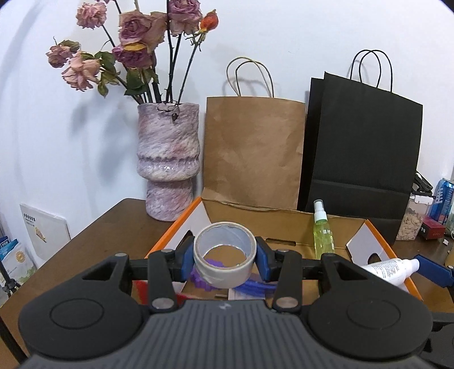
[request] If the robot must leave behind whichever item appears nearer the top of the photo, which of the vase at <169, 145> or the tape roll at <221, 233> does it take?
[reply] the tape roll
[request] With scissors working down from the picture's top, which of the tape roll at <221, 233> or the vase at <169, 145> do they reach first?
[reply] the vase
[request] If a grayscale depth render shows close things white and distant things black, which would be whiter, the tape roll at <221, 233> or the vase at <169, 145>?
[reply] the tape roll
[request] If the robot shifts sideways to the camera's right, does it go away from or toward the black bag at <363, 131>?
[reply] toward
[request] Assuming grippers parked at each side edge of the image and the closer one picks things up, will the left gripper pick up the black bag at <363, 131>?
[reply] no
